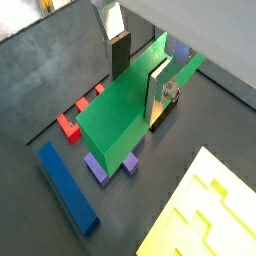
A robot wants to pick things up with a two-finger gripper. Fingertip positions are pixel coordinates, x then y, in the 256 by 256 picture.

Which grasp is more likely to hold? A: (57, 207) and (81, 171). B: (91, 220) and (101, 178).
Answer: A

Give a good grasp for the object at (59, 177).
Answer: [[58, 197], [78, 175]]

